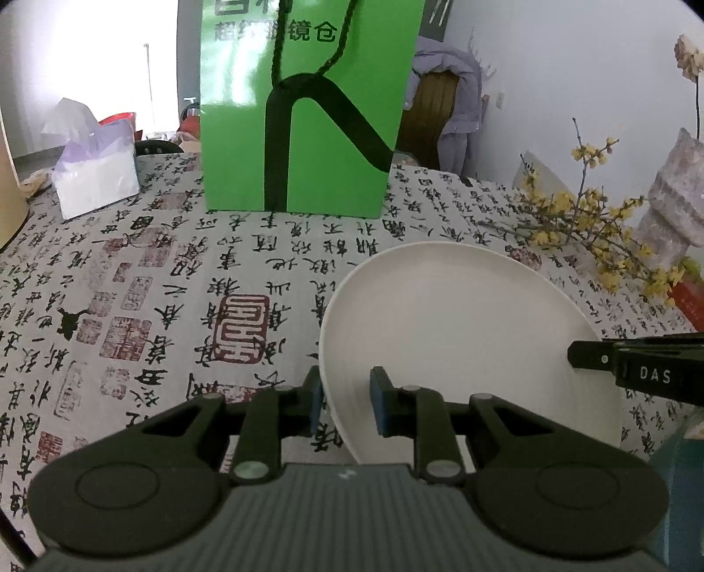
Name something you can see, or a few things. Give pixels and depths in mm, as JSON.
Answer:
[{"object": "tissue pack", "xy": [95, 174], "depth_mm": 259}, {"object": "table", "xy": [132, 308], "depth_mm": 211}, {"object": "large white plate", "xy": [449, 326], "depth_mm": 222}, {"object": "tall green paper bag", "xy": [304, 110], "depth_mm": 246}]

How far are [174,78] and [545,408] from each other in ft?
9.188

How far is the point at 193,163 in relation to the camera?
1.218 ft

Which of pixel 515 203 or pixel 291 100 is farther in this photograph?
pixel 515 203

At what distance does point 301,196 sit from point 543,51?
1591mm

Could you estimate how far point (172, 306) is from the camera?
0.719ft

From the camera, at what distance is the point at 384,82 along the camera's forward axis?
232mm

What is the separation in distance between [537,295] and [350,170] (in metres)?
0.196

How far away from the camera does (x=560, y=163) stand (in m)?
1.065

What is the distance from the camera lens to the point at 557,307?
0.216 metres

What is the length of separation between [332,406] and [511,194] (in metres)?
0.445

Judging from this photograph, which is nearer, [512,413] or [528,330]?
[512,413]

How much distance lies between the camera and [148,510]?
0.133 ft

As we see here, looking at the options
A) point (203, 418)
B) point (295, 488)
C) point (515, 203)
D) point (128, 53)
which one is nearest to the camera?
point (295, 488)

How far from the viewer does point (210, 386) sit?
0.604 feet

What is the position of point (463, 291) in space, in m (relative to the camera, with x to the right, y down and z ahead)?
(0.085, -0.001, 0.235)

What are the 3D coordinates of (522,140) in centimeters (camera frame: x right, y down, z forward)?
(83.7, -74.0, 130.5)

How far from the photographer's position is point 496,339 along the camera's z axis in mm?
220
